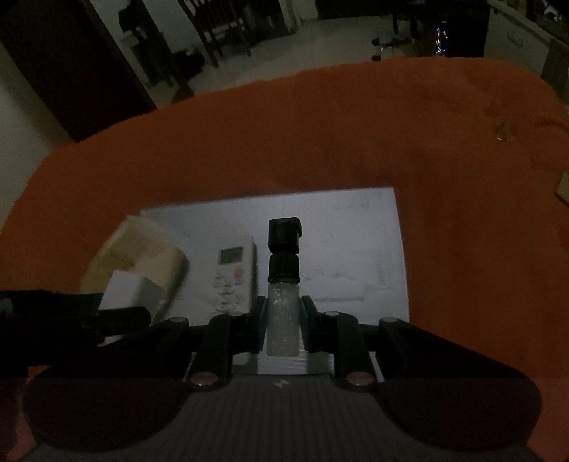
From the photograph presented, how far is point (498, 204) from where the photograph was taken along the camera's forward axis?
0.244m

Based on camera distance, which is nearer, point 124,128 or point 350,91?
point 350,91

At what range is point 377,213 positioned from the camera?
0.895ft

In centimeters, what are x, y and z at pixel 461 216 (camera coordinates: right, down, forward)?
(19.3, -3.3, 25.1)

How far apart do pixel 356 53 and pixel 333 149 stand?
1788mm

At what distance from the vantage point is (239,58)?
208.2 cm

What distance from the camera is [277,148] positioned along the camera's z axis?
1.194ft

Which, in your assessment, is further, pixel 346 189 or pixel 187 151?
pixel 187 151

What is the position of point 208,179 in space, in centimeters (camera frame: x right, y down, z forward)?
(-11.7, -9.8, 37.0)

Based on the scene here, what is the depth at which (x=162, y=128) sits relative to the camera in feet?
1.622

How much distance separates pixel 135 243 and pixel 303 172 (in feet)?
0.730

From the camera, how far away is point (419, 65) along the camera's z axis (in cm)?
39.9

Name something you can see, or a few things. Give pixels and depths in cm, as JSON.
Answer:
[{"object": "white remote control", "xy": [233, 277], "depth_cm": 26.2}, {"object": "frosted black-capped spray bottle", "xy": [283, 284], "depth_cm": 13.1}]

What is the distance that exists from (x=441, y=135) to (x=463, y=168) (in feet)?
0.219

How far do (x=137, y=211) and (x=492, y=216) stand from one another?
1.642 feet

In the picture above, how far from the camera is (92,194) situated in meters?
0.455

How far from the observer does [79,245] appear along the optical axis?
38.8cm

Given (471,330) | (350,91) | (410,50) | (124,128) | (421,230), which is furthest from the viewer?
(410,50)
